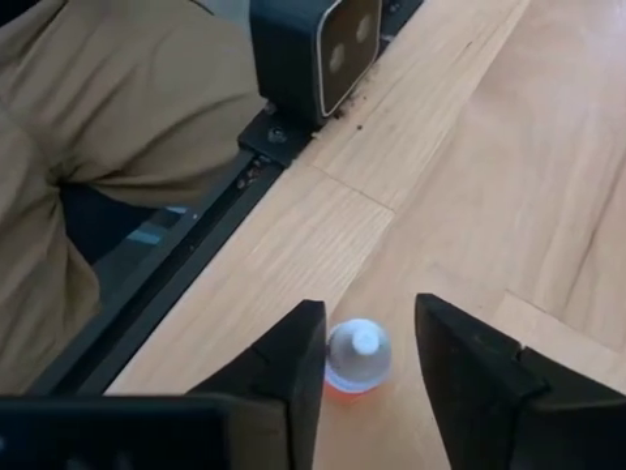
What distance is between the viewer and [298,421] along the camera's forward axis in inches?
2.61

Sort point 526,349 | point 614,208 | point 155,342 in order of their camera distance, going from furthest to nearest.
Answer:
point 614,208 > point 155,342 > point 526,349

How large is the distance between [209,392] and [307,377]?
1.9cm

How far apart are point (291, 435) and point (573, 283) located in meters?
0.128

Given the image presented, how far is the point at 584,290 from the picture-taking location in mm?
145

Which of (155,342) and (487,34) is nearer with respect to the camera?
(155,342)

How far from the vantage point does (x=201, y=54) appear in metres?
0.474

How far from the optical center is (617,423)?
0.041m

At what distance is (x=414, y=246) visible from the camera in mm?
151

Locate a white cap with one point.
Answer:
(356, 359)

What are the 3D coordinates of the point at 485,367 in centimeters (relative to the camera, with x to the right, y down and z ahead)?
(2.8, 2.2, 6.7)

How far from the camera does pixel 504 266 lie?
0.148 meters

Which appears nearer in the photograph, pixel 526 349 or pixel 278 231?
pixel 526 349

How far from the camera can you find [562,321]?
140 mm

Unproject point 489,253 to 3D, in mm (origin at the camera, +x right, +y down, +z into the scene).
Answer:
(64, 7, 150)

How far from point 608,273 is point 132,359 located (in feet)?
0.545

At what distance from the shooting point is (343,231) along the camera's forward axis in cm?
15.3

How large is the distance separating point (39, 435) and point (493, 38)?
0.730 feet
